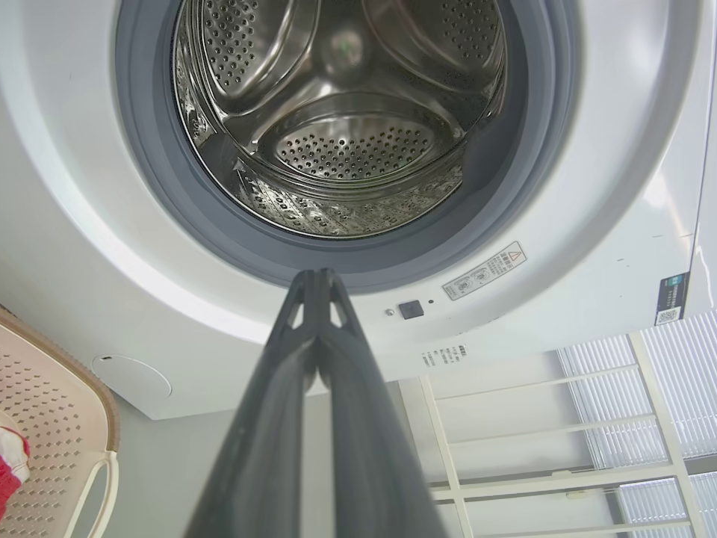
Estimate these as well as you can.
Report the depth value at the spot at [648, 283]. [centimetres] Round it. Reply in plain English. The depth is 35 centimetres.
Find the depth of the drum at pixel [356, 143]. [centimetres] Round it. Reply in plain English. Looks like 68 centimetres.
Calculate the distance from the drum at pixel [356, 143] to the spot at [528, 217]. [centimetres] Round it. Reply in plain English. Best guess: 43 centimetres.
